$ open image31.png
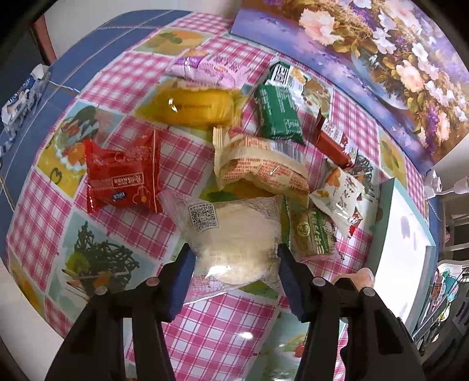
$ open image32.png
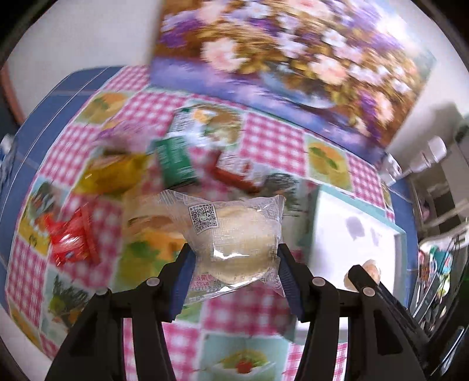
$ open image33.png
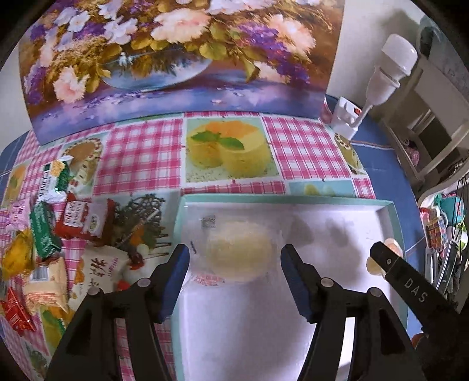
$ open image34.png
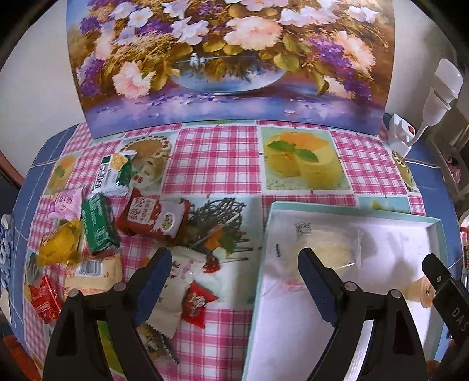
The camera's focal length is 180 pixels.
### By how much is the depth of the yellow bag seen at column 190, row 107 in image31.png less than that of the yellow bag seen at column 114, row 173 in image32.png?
3.4 cm

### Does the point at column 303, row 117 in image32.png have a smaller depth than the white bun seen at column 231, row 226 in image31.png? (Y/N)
N

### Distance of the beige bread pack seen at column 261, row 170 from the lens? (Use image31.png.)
About 14.8 cm

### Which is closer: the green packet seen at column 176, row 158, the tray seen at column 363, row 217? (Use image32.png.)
The green packet

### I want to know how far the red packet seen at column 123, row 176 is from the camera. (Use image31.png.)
About 12.7 cm

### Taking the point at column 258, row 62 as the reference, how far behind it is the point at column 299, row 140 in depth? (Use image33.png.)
About 5.3 cm

